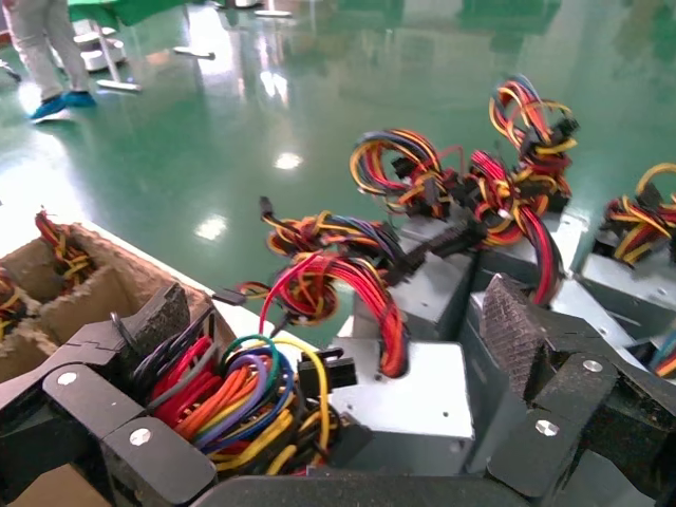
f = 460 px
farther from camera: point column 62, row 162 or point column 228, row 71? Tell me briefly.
Point column 228, row 71 is farther.
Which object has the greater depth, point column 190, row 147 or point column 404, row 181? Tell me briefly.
Point column 190, row 147 is farther.
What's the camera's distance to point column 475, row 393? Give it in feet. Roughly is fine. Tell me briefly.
Roughly 1 ft.
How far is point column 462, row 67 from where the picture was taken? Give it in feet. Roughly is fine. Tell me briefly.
I'd say 11 ft.
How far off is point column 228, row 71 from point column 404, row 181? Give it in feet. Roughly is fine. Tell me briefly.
About 12 ft, straight-line.
